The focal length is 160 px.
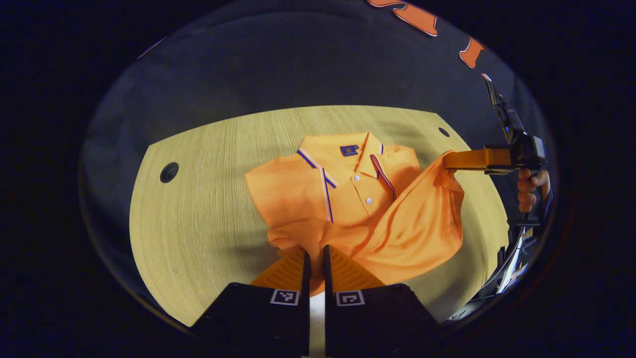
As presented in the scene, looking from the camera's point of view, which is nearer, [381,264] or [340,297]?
[340,297]

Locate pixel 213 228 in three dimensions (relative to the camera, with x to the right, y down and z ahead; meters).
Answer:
(-0.172, 0.087, 0.211)

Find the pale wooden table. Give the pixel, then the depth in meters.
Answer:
(198,199), 0.234 meters

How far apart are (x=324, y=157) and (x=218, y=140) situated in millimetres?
254

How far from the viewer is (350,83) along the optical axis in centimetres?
34.3

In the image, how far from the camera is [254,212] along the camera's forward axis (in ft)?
0.77

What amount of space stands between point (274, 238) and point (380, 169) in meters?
0.23

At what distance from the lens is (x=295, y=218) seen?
0.22 m

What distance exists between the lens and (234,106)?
0.31 m

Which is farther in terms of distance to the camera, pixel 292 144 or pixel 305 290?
pixel 292 144

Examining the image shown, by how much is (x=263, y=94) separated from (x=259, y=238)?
1.157ft

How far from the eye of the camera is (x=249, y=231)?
218mm

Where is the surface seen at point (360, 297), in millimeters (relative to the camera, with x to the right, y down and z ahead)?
(23, 69, 61)

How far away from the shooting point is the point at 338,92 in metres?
0.37

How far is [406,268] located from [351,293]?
0.17 metres

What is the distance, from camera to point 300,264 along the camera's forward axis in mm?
110

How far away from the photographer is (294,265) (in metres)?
0.11

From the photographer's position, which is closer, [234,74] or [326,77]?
[234,74]
